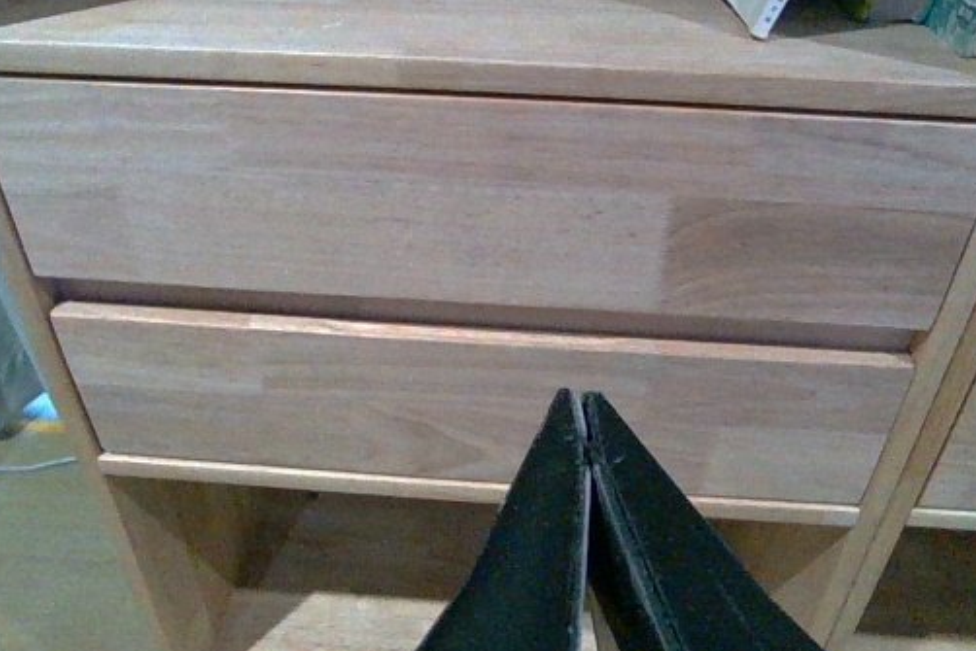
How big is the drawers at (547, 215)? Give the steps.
Real size ≈ 54.5 cm
Edges: (2, 186), (967, 238)
Size in pixels = √((967 − 2)² + (238 − 186)²) = 966 px
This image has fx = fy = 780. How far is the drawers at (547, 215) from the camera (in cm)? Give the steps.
Depth = focal length × real size ÷ size in pixels = 780 × 54.5 ÷ 966 = 44.0 cm
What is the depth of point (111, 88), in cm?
40.8
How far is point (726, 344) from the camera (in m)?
0.482
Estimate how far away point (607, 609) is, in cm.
8.1
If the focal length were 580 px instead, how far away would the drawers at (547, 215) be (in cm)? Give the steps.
Depth = focal length × real size ÷ size in pixels = 580 × 54.5 ÷ 966 = 32.7 cm
